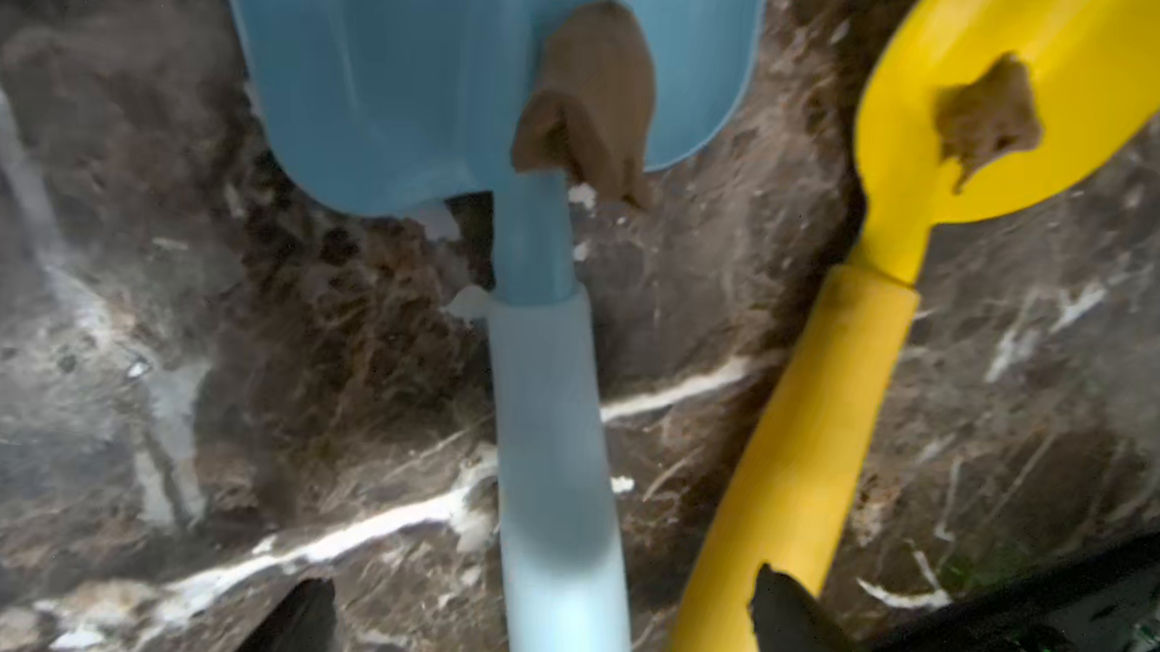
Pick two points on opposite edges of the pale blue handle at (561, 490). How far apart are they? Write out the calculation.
True span: about 1.9 cm
Edge pixels: (500, 497), (609, 486)
Span in pixels = sqrt((609 - 500)^2 + (497 - 486)^2) = 110 px
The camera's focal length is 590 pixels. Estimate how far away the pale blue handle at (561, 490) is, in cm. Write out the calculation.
Distance = focal length * true span / span in pixels = 590 * 1.9 / 110 = 10.2 cm
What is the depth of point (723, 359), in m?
0.130
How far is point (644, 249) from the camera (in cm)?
11.3
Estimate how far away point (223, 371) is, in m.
0.095
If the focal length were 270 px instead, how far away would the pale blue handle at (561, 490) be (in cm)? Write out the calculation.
Distance = focal length * true span / span in pixels = 270 * 1.9 / 110 = 4.7 cm
